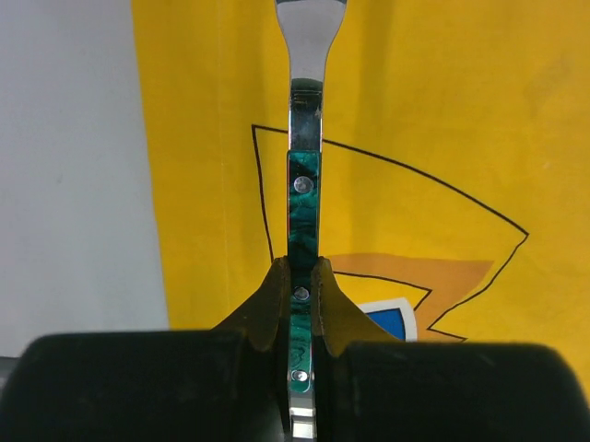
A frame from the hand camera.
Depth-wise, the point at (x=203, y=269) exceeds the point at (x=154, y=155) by 3 centimeters.
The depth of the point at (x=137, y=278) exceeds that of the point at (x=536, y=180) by 5 centimeters.
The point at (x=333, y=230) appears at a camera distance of 22 centimeters.
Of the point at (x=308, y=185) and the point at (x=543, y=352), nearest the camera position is the point at (x=543, y=352).
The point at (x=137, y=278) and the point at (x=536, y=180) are 25 centimeters apart.
